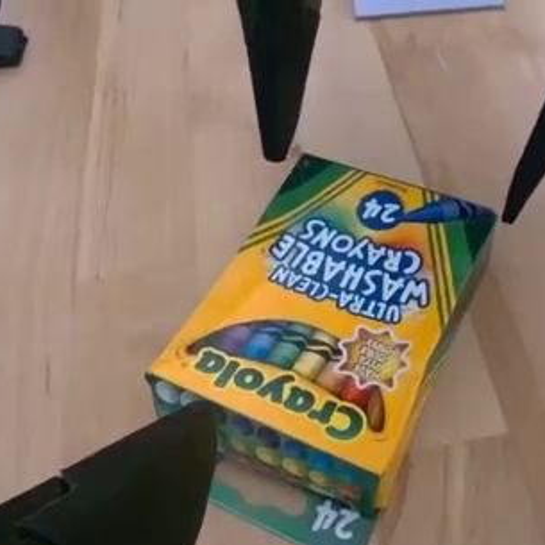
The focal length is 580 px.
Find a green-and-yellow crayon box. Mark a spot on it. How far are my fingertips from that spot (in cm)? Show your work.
Where the fingertips would meet: pixel (403, 423), depth ≈ 10.9 cm
Green-and-yellow crayon box: pixel (310, 342), depth ≈ 16.4 cm
Forward = object depth - fingertip depth = 16.4 - 10.9 = 5.5 cm
Right of the fingertips ≈ -2.1 cm
Down from the fingertips ≈ -1.4 cm
Total distance = √(forward² + right² + down²) = √(5.5² + (-2.1)² + (-1.4)²) = 6.1 cm
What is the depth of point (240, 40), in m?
0.29
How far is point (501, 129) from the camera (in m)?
0.25
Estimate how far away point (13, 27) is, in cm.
29.6
